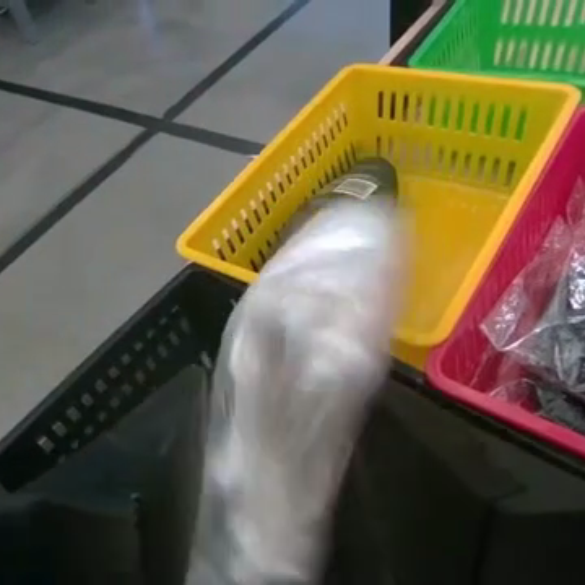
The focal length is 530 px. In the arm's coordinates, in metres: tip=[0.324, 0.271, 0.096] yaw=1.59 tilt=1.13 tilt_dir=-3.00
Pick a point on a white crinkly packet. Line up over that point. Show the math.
White crinkly packet: pixel (307, 374)
Spot straight below the gripper: (286, 389)
Offset right in the image ≈ 0.007 m
Offset up in the image ≈ -0.011 m, ignoring height (the point only appears above the landing spot because of the viewpoint)
Image right, in the arm's axes = (cos(yaw), sin(yaw)) = (cos(1.59), sin(1.59)) = (-0.019, 1.000)
Image up, in the arm's axes = (-sin(yaw), cos(yaw)) = (-1.000, -0.019)
Move = offset right * image right + offset up * image up = 0.007 * (-0.019, 1.000) + (-0.011) * (-1.000, -0.019) = (0.011, 0.007) m
Goal = tip + move = (0.324, 0.271) + (0.011, 0.007) = (0.335, 0.278) m
Length of the move = sqrt(0.011^2 + 0.007^2) = 0.013 m
Already lined up (within 0.02 m)? 0.013 < 0.02, so yes
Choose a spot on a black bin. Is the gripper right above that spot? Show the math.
Black bin: pixel (104, 398)
Spot straight below the gripper: (286, 389)
Offset right in the image ≈ -0.078 m
Offset up in the image ≈ 0.049 m
Image right, in the arm's axes = (cos(yaw), sin(yaw)) = (cos(1.59), sin(1.59)) = (-0.019, 1.000)
Image up, in the arm's axes = (-sin(yaw), cos(yaw)) = (-1.000, -0.019)
Move = offset right * image right + offset up * image up = -0.078 * (-0.019, 1.000) + 0.049 * (-1.000, -0.019) = (-0.048, -0.079) m
Goal = tip + move = (0.324, 0.271) + (-0.048, -0.079) = (0.276, 0.192) m
Length of the move = sqrt((-0.048)^2 + (-0.079)^2) = 0.092 m
Lined up (within 0.02 m)? 0.092 >= 0.02, so no
